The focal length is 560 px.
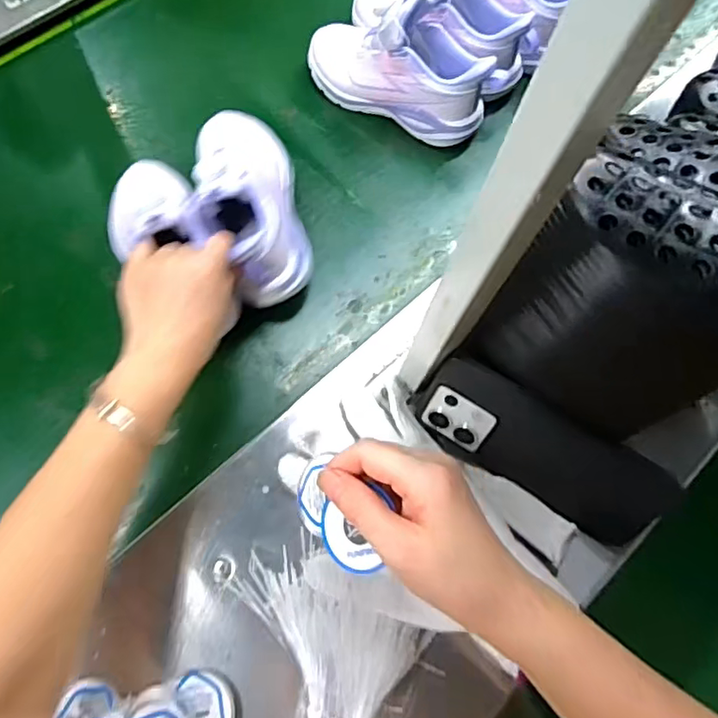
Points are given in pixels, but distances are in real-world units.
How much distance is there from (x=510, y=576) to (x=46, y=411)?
1.267 ft

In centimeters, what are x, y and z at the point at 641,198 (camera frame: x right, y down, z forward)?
(15.4, -9.2, 32.9)

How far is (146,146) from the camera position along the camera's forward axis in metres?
0.572

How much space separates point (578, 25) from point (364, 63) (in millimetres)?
452

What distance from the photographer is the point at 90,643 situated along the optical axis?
1.331 ft

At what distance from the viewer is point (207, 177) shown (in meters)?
0.461

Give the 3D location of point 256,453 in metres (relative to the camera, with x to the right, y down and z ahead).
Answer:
(-0.084, 0.071, 0.452)

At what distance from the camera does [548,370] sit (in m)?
0.404

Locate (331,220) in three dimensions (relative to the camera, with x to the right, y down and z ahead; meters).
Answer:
(-0.030, -0.141, 0.557)

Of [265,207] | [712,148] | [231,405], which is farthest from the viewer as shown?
[231,405]

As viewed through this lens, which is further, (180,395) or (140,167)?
(140,167)

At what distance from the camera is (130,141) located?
1.874 feet

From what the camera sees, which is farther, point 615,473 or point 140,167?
point 140,167

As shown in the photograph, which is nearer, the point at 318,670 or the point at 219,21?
the point at 318,670

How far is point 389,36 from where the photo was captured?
0.509 metres

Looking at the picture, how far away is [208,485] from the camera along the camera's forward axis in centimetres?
44.6

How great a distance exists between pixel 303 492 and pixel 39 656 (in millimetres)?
165

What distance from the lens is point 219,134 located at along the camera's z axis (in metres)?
0.516

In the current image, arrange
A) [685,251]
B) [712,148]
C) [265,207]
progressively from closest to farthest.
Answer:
1. [685,251]
2. [712,148]
3. [265,207]

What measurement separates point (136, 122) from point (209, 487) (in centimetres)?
41.1

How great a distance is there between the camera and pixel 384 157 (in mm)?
576

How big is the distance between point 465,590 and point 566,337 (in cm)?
16.7

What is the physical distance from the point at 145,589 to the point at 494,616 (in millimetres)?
256
